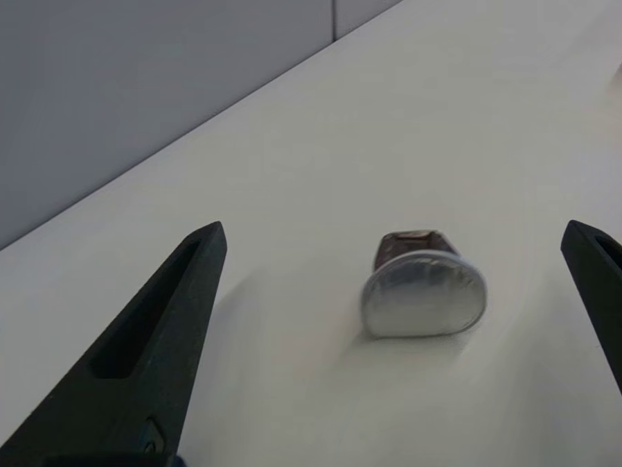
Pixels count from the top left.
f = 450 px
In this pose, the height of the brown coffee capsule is 3.6 cm.
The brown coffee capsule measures 3.3 cm across.
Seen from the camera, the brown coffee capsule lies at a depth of 12.2 cm.
